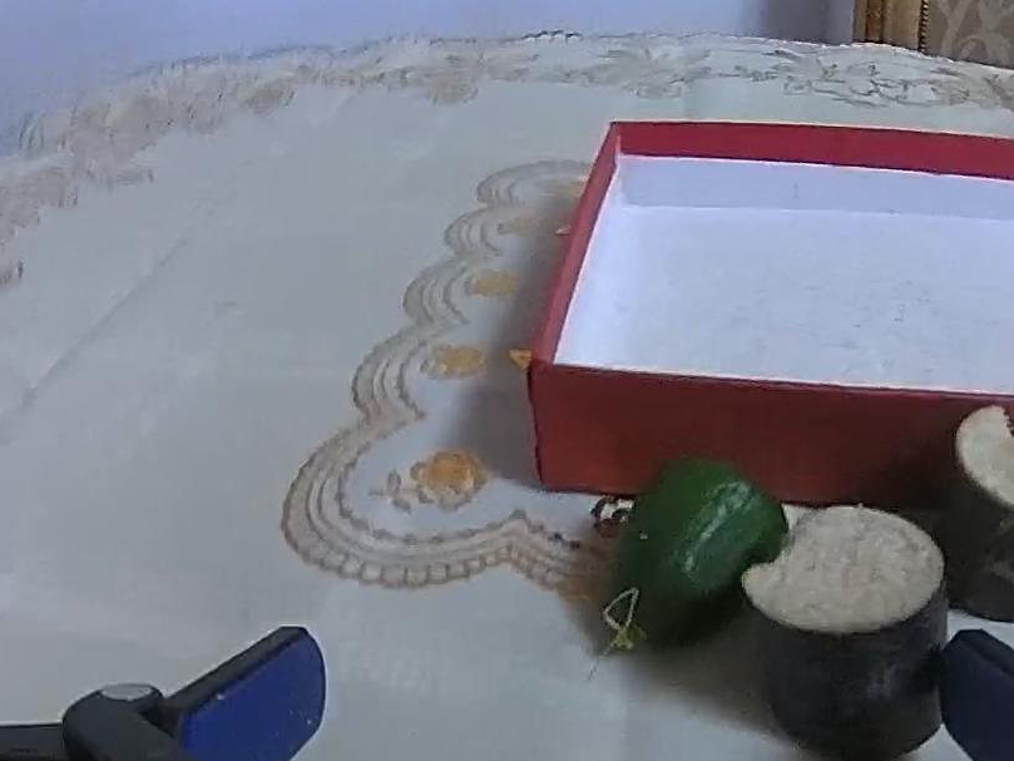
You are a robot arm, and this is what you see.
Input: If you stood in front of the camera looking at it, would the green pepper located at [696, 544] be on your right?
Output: no
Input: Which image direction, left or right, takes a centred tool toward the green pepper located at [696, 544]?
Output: right
